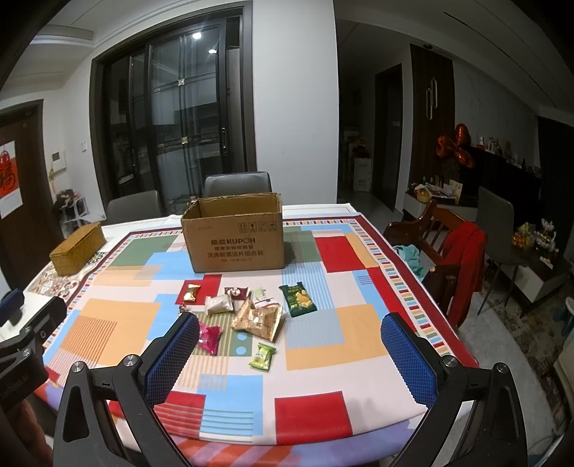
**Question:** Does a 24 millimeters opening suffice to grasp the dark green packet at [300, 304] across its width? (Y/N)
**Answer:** N

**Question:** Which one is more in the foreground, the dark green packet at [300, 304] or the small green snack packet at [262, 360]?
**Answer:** the small green snack packet

